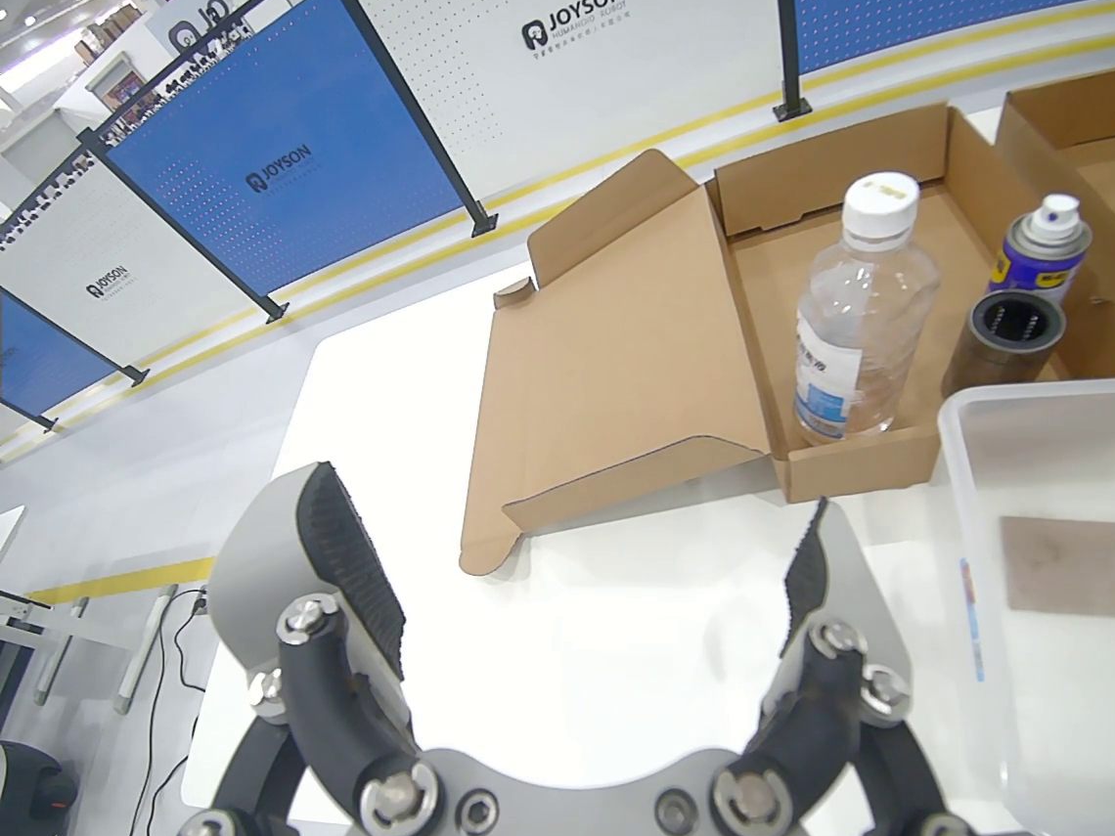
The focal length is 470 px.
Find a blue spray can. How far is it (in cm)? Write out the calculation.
Location: (1041, 255)
Edges: (1025, 291), (1066, 195)
Size in pixels = sqrt((1066 - 1025)^2 + (291 - 195)^2) = 104 px
Real size: about 5.4 cm
Distance = focal length * real size / size in pixels = 470 * 5.4 / 104 = 24.4 cm
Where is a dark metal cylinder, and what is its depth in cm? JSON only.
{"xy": [1003, 340], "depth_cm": 26.0}
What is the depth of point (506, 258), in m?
2.114
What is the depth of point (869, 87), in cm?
183.2
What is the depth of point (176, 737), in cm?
140.9
